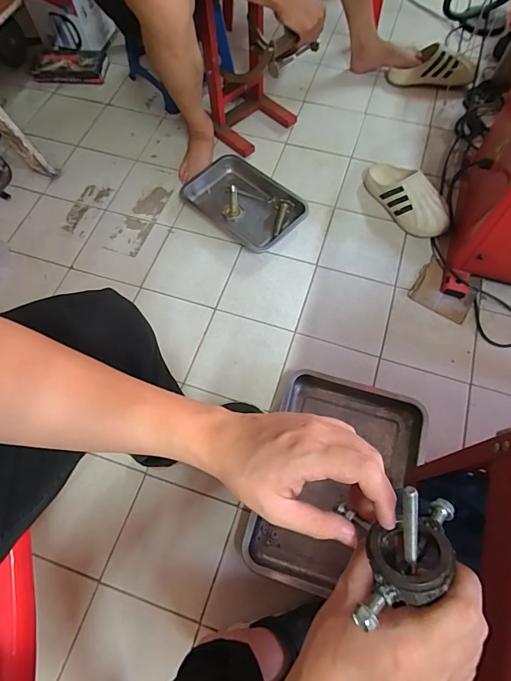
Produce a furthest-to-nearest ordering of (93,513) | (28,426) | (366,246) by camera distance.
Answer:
(366,246)
(93,513)
(28,426)

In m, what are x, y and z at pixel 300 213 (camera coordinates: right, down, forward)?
(0.115, -0.326, 1.009)

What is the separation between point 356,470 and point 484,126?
1.224 m

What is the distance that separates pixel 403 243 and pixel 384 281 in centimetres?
12.2

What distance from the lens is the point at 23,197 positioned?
1.065m

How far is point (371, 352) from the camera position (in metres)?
0.878

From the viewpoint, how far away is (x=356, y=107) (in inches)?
45.83

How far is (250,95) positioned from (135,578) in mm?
1235

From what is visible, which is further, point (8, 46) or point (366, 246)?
point (8, 46)

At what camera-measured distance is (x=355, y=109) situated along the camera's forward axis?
116.0 centimetres

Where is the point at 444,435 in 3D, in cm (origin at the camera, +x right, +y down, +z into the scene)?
(38.2, 19.1, 79.7)

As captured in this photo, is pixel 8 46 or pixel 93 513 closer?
pixel 93 513

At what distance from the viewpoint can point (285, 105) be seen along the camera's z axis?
3.884 ft

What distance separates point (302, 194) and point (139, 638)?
1.038m

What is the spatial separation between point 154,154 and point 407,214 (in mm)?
719

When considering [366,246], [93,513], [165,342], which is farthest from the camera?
[366,246]

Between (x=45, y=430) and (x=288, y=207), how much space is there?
0.863 m

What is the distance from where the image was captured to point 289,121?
1.154 metres

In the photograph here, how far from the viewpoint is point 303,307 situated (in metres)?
0.926

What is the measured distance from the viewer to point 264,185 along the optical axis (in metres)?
1.062

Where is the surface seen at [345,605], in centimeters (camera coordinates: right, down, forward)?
(5.7, 16.9, 25.2)

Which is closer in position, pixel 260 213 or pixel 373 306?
pixel 373 306

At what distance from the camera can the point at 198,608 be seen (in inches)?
27.36
